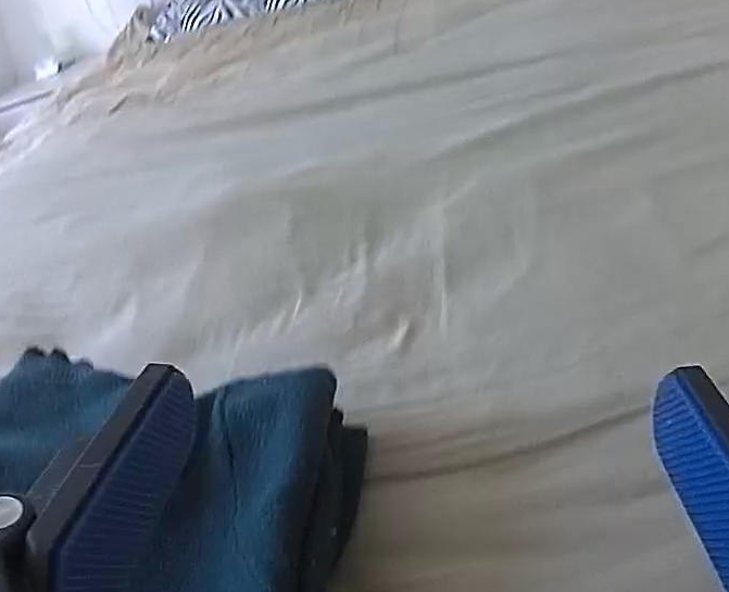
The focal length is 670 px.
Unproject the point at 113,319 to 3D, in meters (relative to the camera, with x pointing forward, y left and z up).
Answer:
(0.465, 0.181, -0.021)

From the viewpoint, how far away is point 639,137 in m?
0.50

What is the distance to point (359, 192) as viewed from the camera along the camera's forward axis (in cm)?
53.4

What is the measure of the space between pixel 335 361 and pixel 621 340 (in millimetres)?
153

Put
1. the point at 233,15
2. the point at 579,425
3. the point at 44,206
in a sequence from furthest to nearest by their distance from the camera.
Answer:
the point at 233,15, the point at 44,206, the point at 579,425

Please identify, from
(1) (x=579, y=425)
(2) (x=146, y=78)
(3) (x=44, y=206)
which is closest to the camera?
(1) (x=579, y=425)

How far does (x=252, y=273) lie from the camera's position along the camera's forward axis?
0.47 metres

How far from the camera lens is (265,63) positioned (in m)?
1.02

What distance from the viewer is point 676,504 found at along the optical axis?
0.776 feet

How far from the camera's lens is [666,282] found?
0.35 metres

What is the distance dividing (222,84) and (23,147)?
339mm

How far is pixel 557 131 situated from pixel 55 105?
3.269 ft

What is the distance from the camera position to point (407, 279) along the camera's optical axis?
1.376ft

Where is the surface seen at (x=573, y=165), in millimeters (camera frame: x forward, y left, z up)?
(487, -158, 97)

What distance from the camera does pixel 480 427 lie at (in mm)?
300

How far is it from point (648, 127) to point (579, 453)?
34.5cm

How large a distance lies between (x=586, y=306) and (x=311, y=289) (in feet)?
0.58

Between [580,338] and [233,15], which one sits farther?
[233,15]

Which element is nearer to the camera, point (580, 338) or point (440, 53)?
point (580, 338)

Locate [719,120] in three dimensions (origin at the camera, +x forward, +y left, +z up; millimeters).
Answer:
(487, -293, 139)

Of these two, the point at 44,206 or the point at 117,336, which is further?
the point at 44,206

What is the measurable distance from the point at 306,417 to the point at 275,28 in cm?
114.8

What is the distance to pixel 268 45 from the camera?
1.15 meters
